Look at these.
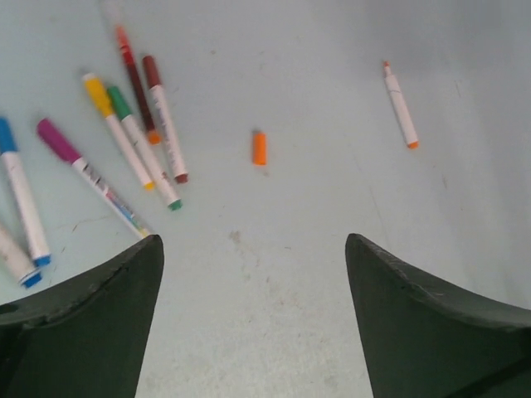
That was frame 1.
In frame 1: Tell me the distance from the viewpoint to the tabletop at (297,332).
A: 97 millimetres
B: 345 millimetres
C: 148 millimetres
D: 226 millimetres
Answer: B: 345 millimetres
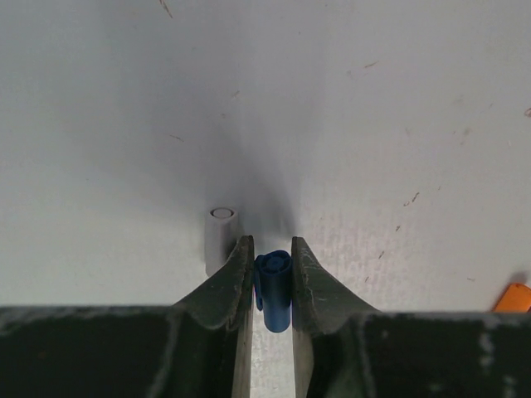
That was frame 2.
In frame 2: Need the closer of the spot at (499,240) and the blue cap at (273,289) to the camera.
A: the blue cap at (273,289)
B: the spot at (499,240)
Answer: A: the blue cap at (273,289)
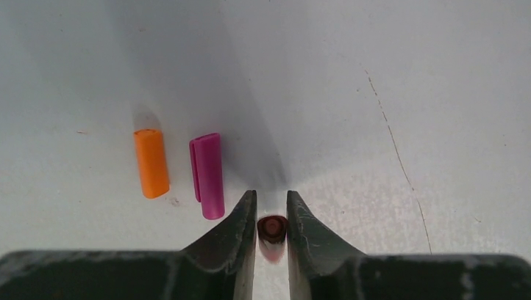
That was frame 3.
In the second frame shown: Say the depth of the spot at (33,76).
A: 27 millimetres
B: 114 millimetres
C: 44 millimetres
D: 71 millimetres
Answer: B: 114 millimetres
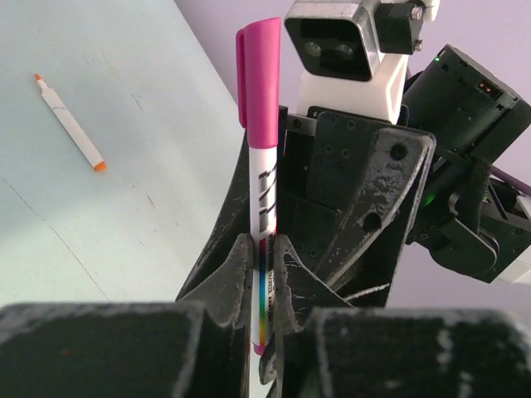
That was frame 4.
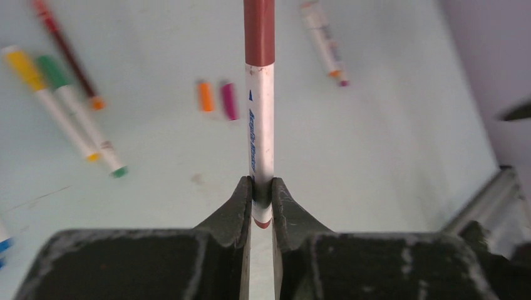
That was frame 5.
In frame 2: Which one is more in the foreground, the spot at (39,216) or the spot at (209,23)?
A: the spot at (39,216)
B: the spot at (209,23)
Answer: B: the spot at (209,23)
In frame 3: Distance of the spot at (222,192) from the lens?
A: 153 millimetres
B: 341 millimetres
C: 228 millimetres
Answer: A: 153 millimetres
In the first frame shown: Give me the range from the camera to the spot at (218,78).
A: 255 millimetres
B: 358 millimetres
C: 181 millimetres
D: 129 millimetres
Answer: B: 358 millimetres
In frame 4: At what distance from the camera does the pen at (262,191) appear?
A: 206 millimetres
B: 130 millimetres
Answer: B: 130 millimetres
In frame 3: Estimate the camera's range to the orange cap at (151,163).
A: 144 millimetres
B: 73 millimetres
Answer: A: 144 millimetres
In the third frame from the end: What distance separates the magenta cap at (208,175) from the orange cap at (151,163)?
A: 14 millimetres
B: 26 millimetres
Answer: B: 26 millimetres
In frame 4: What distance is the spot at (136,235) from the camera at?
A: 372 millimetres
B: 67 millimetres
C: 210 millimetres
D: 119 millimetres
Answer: A: 372 millimetres
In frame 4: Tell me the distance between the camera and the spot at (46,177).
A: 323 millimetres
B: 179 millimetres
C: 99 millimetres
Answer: A: 323 millimetres
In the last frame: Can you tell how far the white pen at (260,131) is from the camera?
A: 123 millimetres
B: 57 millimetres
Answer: A: 123 millimetres
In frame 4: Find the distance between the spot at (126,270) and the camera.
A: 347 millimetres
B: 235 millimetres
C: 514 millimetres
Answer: A: 347 millimetres
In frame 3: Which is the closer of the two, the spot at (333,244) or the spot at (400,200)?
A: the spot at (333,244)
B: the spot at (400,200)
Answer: A: the spot at (333,244)
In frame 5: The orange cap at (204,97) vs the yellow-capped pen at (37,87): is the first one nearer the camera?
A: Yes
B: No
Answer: B: No
